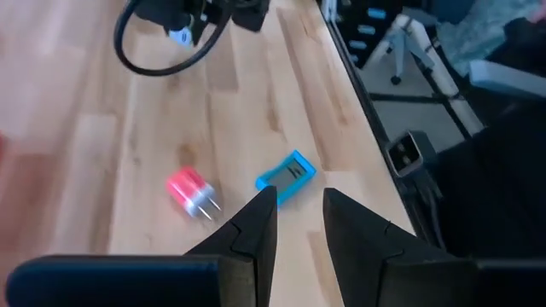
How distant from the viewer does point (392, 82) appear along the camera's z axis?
1888 millimetres

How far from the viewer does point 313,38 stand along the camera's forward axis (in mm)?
477

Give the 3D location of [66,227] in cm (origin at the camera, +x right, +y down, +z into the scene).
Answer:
(-17.7, 6.1, 23.2)

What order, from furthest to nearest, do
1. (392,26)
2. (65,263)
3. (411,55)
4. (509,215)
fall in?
1. (411,55)
2. (392,26)
3. (509,215)
4. (65,263)

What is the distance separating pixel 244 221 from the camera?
0.247 feet

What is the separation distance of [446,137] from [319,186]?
1.733 m

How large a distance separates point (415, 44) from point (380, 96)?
868 millimetres

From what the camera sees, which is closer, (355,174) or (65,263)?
(65,263)

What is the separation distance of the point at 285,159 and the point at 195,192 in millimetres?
109

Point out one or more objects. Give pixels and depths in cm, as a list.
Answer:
- teal case (286, 177): 30.0 cm
- pale pink plug (189, 189): 24.8 cm

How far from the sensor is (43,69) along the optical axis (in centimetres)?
30.6

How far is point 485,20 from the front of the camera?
6.174 ft

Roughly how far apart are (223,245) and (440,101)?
221.9 centimetres

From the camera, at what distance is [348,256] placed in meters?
0.078

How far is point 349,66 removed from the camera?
46.2 centimetres

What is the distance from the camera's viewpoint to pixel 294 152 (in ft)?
1.043

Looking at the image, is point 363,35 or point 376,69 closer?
point 363,35

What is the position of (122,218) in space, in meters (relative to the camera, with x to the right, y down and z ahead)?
(-0.137, 0.057, 0.247)
